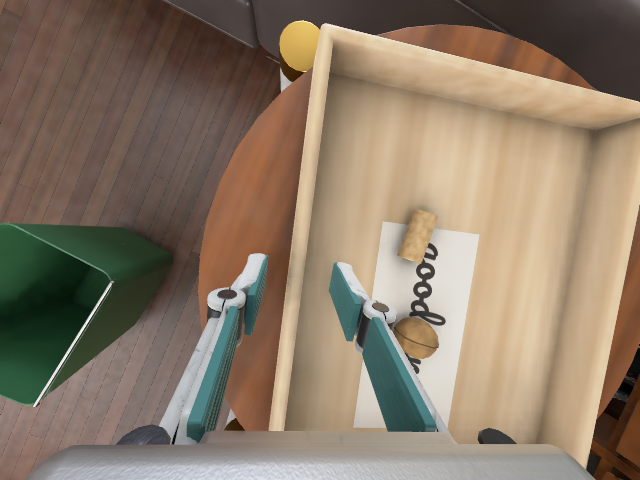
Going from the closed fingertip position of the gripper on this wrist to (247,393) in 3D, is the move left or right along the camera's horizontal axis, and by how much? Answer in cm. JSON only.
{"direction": "left", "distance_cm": 5.5}

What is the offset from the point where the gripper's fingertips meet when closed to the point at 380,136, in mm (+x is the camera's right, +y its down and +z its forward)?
(67, -123, 58)

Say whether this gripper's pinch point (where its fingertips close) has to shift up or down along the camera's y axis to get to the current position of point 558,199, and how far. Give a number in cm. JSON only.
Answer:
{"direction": "up", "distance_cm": 7.1}

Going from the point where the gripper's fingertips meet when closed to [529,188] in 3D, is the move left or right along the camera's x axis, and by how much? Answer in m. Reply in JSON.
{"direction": "right", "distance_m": 0.221}

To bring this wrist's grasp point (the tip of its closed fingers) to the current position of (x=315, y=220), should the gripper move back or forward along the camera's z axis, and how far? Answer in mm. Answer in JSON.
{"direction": "forward", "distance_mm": 56}

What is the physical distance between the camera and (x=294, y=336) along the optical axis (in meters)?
0.191

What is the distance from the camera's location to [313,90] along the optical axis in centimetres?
18.0

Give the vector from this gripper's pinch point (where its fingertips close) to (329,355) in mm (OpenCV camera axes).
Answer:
(22, 77, 67)

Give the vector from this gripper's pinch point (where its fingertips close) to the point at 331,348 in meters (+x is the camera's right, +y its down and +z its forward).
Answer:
(0.024, 0.071, 0.067)

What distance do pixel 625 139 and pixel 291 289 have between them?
331mm

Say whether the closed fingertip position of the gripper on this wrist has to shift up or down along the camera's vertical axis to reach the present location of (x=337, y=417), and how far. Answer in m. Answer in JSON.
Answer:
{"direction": "down", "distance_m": 0.139}

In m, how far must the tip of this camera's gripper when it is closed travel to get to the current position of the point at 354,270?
0.078

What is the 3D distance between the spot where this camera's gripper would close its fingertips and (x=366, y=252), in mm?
87

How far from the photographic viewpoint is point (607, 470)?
1.548 ft

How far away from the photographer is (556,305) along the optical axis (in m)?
0.268

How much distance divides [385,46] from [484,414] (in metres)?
0.355

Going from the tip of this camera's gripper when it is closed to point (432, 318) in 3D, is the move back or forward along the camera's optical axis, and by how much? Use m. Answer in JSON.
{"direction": "forward", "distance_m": 0.079}

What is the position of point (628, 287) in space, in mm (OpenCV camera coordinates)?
(354, 54, 292)

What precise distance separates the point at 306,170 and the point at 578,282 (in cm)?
29.6

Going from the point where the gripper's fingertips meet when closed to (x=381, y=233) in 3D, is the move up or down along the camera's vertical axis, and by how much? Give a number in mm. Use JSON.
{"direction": "up", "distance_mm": 36}
